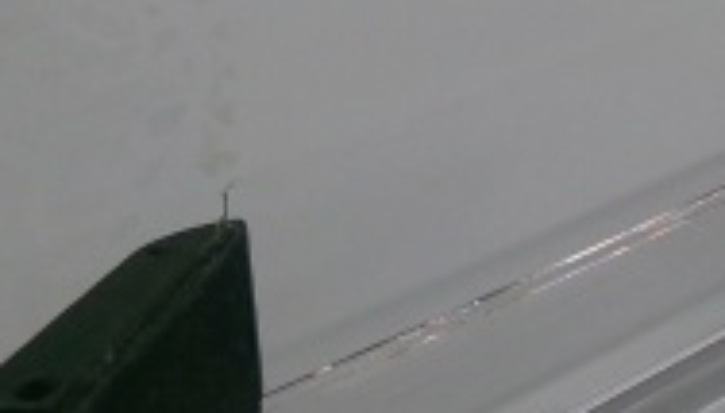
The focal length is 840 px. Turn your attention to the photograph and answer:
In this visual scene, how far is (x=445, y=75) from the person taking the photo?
31.4 cm

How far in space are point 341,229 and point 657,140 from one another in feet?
0.37

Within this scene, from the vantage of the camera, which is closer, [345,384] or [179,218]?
[345,384]

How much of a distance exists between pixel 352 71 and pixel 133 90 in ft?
0.26

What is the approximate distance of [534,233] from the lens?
10.38 inches

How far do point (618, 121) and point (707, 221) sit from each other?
52 mm

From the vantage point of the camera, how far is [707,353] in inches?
9.02

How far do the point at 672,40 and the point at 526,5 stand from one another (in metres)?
0.06

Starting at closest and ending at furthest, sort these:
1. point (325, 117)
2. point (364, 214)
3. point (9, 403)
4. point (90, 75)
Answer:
point (9, 403), point (364, 214), point (325, 117), point (90, 75)

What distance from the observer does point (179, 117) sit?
12.36 inches

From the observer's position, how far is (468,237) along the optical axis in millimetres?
266

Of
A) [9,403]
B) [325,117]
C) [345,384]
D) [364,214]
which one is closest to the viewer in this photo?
[9,403]

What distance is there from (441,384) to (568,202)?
0.253 feet

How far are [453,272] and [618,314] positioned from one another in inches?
2.06

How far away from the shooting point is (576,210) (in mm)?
267

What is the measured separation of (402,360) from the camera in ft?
0.79

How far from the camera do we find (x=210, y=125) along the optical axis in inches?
12.19

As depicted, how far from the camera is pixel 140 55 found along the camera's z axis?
13.27 inches

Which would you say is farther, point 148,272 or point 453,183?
point 453,183

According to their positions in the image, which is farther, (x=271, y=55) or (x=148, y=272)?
(x=271, y=55)

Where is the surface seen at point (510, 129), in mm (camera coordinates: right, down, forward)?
(53, -27, 294)

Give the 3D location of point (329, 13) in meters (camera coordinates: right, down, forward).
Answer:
(-0.012, -0.077, 0.342)

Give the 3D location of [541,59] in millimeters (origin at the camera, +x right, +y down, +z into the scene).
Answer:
(69, -56, 314)
